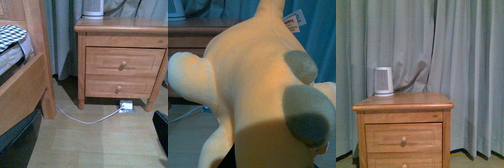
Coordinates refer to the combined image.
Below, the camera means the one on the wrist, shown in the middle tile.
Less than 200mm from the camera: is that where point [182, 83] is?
Yes
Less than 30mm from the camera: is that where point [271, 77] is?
No
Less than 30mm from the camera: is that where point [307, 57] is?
No
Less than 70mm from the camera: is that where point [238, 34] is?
No
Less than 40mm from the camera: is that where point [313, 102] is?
No
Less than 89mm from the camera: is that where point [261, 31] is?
No
